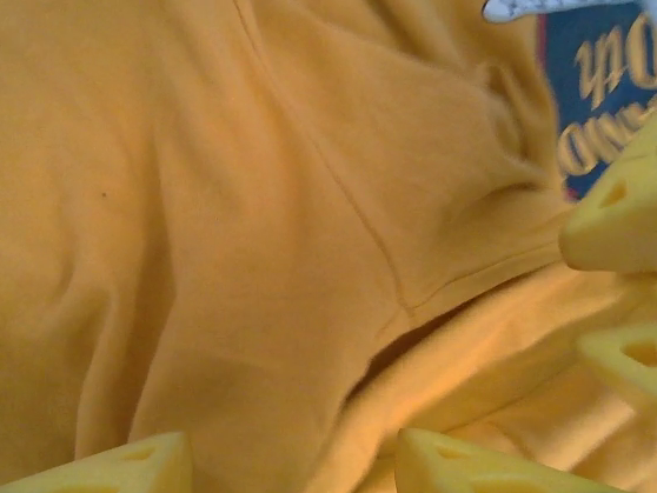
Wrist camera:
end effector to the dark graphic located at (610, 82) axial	161mm
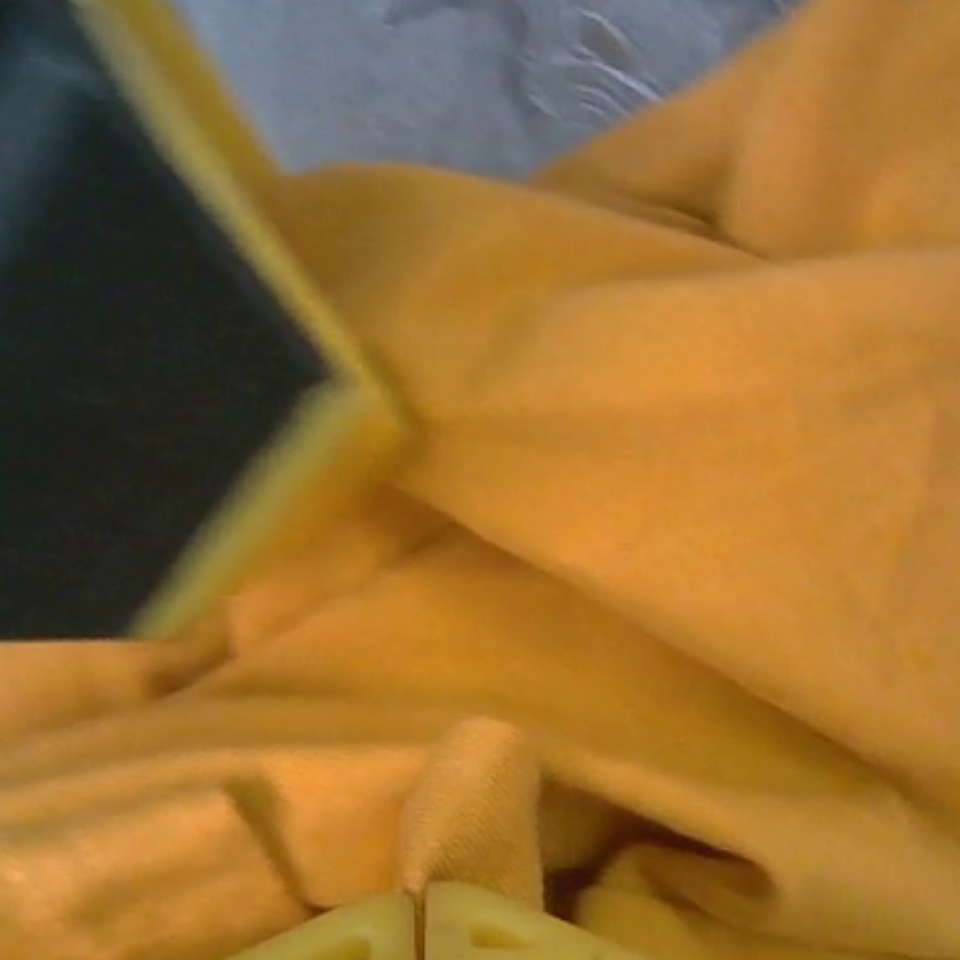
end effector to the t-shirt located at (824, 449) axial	42mm
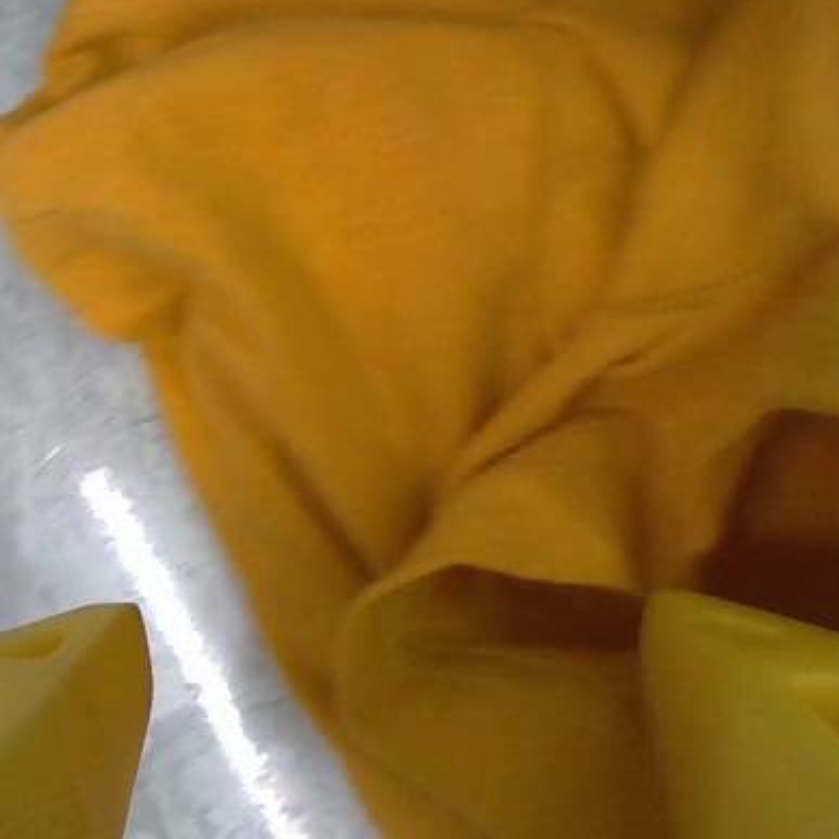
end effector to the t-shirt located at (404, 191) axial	41mm
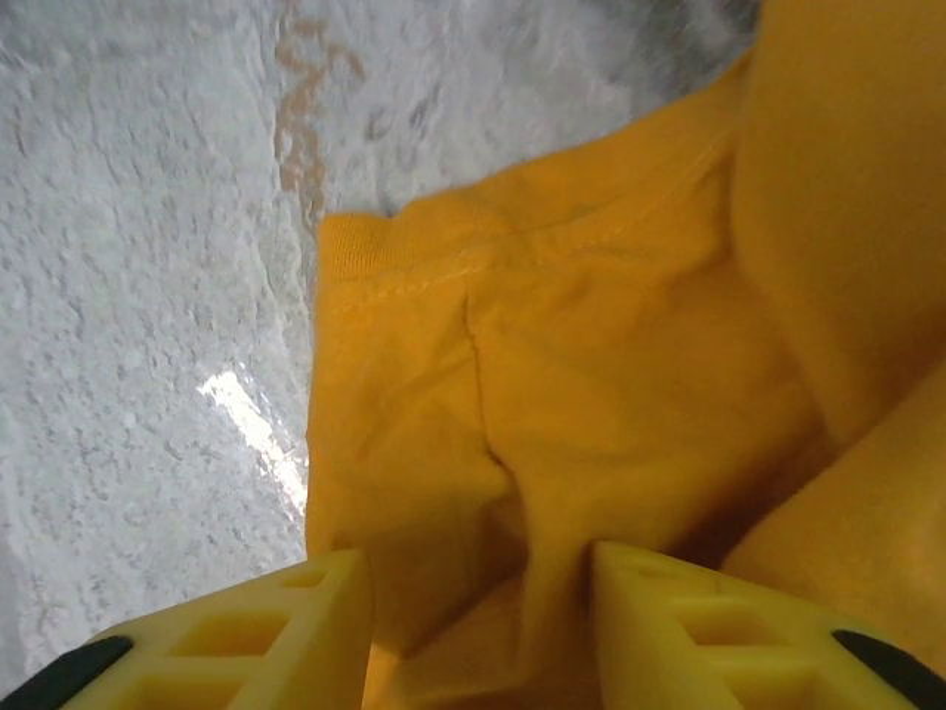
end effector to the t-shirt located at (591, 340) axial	30mm
